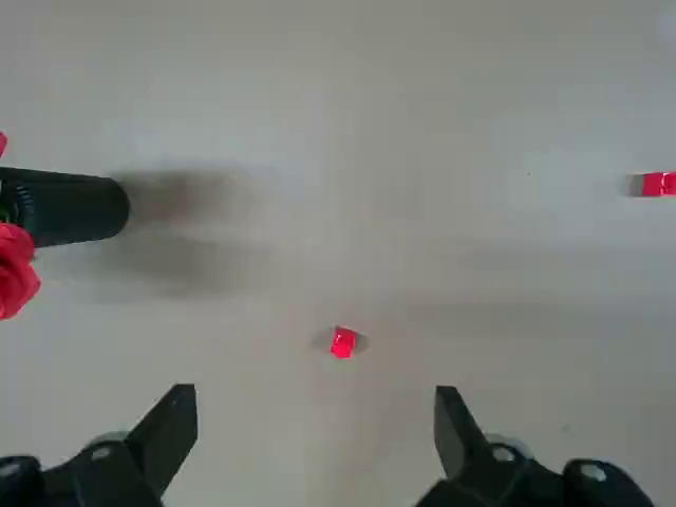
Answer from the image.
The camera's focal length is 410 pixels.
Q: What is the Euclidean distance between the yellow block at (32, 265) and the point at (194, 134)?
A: no yellow block in this image
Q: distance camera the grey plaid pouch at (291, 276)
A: no grey plaid pouch in view
